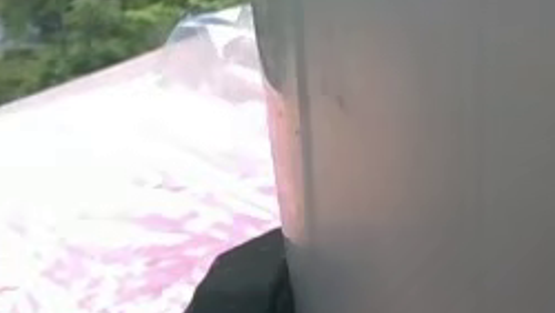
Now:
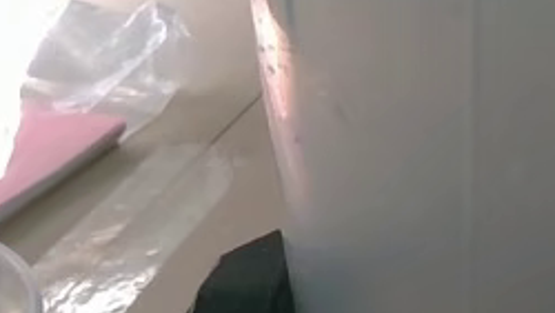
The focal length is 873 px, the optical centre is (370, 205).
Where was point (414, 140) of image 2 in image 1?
moved
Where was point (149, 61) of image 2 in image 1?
hidden
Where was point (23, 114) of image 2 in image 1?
hidden
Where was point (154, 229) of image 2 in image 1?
out of view
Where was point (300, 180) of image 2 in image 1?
moved
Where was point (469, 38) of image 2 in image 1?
moved
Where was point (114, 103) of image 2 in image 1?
hidden
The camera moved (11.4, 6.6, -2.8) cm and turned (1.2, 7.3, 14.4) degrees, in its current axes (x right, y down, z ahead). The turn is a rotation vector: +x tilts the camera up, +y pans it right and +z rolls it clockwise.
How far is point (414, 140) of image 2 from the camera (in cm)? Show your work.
Same point in image 1: it moved, so can't triangulate
Estimated depth ≈ 6.7 cm
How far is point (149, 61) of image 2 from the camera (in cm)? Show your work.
Same point in image 1: hidden, so can't triangulate
Estimated depth ≈ 51.2 cm
